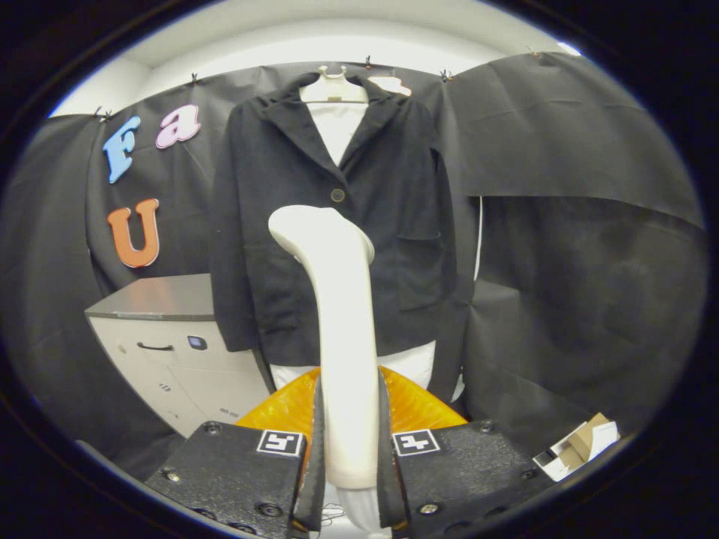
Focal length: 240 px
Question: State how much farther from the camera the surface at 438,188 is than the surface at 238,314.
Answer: 0.068 m

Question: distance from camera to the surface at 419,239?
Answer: 0.403 m

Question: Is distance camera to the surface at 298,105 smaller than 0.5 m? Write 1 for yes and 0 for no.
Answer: 1

